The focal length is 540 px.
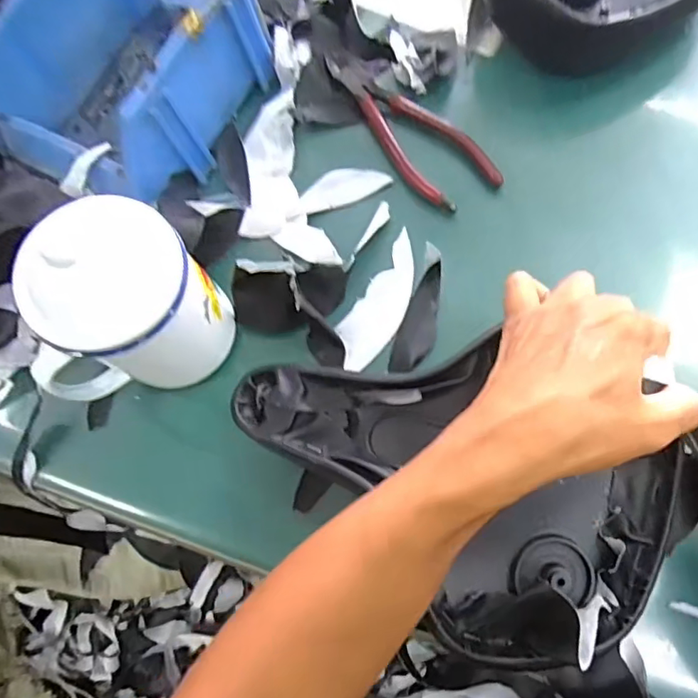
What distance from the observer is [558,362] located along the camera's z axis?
8.08 inches

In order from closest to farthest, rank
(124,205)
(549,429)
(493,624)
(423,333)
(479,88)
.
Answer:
1. (549,429)
2. (493,624)
3. (124,205)
4. (423,333)
5. (479,88)

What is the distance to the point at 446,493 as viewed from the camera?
20.0cm

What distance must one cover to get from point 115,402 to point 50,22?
0.260 metres

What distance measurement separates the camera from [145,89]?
1.215 ft

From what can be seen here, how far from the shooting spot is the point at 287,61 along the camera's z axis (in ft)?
1.455

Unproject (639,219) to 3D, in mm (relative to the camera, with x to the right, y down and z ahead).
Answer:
(210, -93, 371)

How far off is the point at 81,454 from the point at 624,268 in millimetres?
389

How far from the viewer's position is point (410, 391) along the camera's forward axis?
0.967 ft

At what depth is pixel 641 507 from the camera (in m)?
0.262

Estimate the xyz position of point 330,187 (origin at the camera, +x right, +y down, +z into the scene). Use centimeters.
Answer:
(-0.8, -11.2, 41.6)

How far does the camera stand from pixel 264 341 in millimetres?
387

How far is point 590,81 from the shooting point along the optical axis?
395 mm

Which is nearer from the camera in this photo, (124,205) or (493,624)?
(493,624)

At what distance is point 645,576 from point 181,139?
1.286ft

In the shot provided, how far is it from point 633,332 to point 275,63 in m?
0.346

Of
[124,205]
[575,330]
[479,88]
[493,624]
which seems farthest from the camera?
[479,88]

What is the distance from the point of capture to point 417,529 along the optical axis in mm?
204

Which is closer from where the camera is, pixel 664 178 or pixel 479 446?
pixel 479 446

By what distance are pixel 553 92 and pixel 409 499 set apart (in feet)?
1.113

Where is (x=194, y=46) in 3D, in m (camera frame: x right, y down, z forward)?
(-0.089, -0.184, 0.392)

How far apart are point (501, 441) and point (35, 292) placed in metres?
0.249

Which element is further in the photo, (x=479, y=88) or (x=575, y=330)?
(x=479, y=88)
